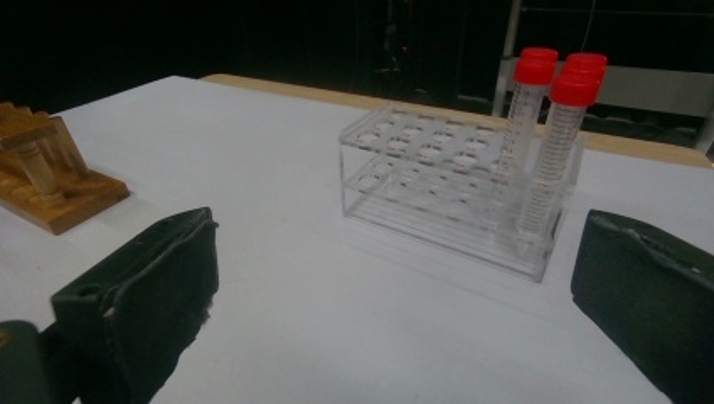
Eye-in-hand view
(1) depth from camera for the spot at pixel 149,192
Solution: 34.8 cm
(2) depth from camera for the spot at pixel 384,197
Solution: 32.1 cm
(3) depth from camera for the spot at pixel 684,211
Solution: 29.2 cm
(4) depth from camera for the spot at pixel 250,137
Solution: 44.3 cm
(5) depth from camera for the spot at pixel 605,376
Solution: 18.5 cm
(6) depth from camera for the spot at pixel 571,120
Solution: 18.7 cm
